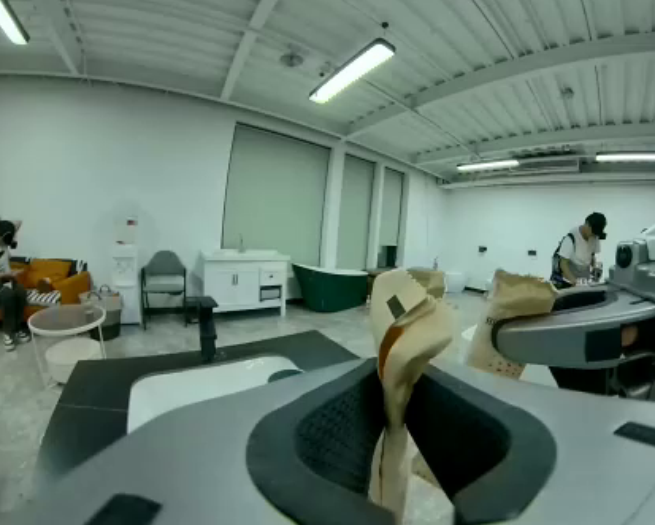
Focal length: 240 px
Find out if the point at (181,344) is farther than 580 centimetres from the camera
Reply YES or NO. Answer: NO
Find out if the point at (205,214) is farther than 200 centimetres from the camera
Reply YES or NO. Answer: YES
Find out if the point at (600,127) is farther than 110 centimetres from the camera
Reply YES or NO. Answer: YES
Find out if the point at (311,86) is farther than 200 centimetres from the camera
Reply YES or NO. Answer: YES
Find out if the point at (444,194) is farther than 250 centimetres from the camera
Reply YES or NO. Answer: YES
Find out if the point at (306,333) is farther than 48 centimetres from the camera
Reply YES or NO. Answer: YES
